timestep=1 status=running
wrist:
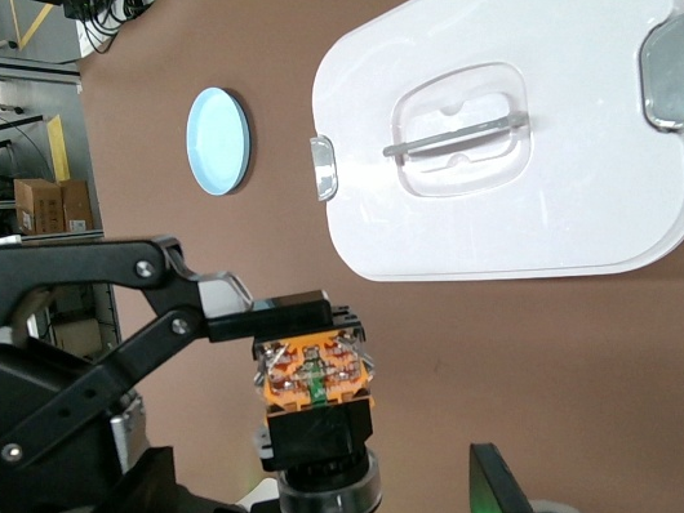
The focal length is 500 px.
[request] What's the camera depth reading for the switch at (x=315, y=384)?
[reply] About 14.9 cm.
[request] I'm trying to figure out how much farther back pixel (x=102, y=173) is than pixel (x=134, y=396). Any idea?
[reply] Depth difference is 116.0 cm.
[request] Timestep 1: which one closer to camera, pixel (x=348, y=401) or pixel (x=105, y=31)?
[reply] Pixel (x=348, y=401).
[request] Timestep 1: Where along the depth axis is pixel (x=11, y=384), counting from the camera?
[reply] Estimated at 14.1 cm.
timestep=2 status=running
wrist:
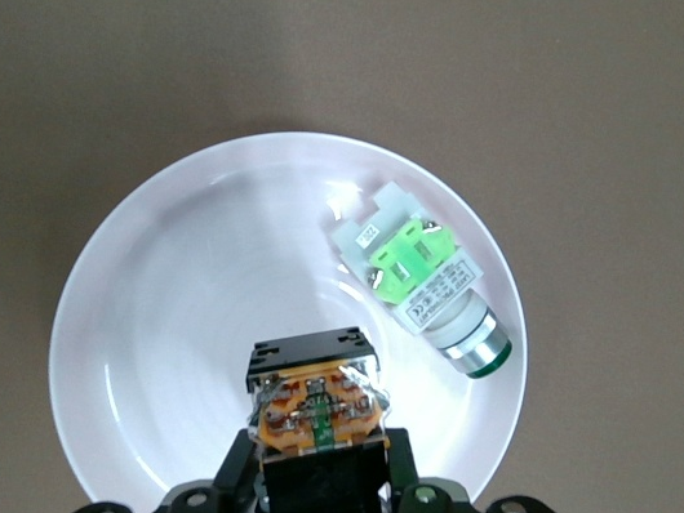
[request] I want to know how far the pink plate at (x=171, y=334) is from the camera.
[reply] Somewhere near 20.1 cm.
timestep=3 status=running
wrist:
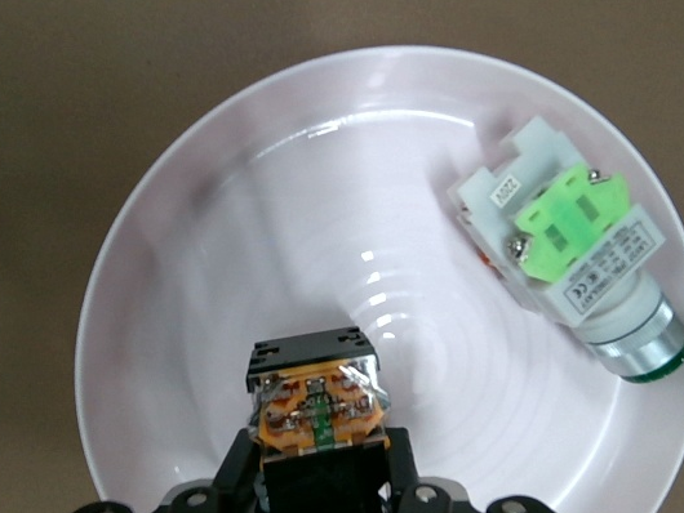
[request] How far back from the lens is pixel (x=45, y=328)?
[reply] Maybe 14.6 cm.
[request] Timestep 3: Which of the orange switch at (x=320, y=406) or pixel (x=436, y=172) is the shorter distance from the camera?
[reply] Going with the orange switch at (x=320, y=406).
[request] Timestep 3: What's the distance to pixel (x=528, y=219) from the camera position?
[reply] I'd say 13.1 cm.
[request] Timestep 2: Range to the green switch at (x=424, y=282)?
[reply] Roughly 18.4 cm from the viewpoint.
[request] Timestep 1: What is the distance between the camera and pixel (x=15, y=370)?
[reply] I'd estimate 14.1 cm.
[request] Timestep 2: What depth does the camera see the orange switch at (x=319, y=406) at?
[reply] 12.8 cm from the camera.
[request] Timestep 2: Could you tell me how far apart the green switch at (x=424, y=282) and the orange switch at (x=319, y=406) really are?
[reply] Somewhere around 7.3 cm.
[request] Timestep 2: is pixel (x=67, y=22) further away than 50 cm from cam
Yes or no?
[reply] No
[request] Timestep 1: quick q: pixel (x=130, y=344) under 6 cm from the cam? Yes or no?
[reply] No
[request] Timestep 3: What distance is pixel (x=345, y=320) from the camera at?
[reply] I'd estimate 15.5 cm.
